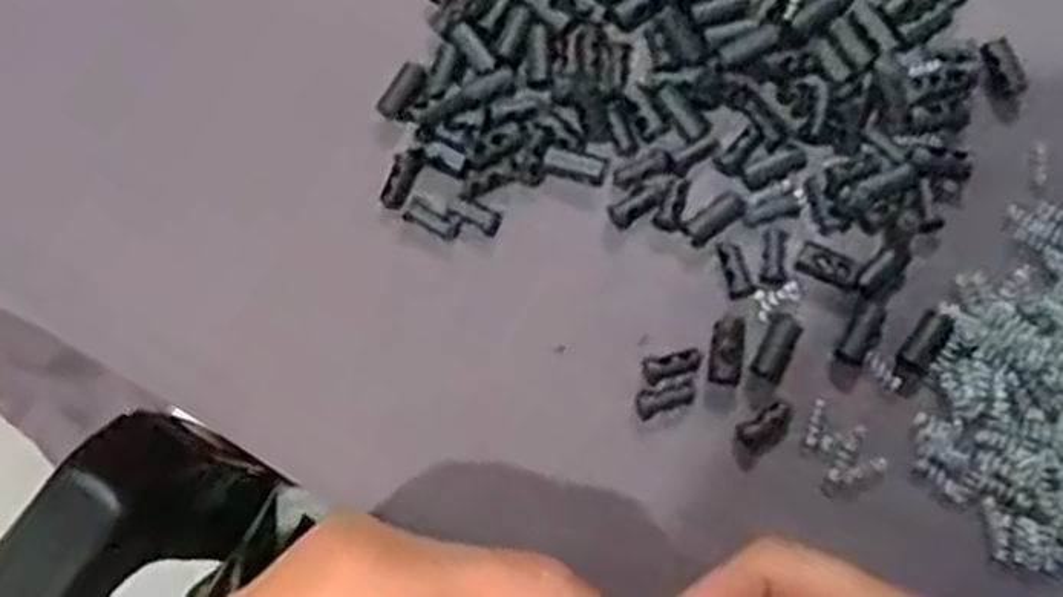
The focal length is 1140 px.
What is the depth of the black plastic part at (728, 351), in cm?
33.5
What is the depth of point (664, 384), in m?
0.332
